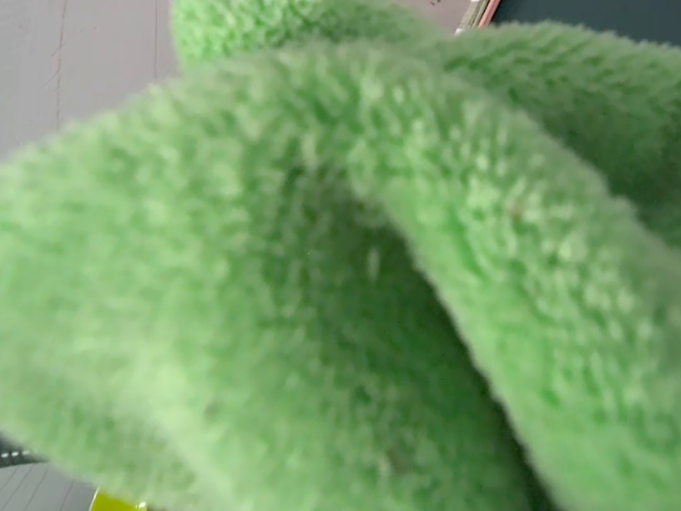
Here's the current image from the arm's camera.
Between the spot at pixel (93, 2) and the spot at pixel (130, 224), the one more in the foreground is the spot at pixel (130, 224).
The z-distance from the camera to the spot at pixel (364, 196) is 5.7 cm.
In camera coordinates, the spot at pixel (209, 249) has a depth of 5.6 cm.
Taking depth into account, the spot at pixel (100, 40) and the spot at pixel (209, 249) are 70.4 cm apart.
In the real scene, the spot at pixel (130, 224) and the spot at pixel (168, 100) are separated by 1.2 cm, point to point.
From the viewpoint of this photo, the spot at pixel (100, 40) is 66.7 cm away.
A string stretched from the spot at pixel (93, 2) to the spot at pixel (364, 196) would measure 71.0 cm.
